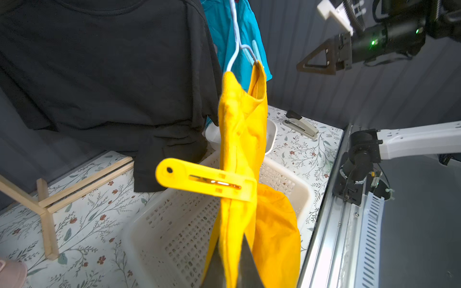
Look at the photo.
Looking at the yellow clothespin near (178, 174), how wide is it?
1.2 centimetres.
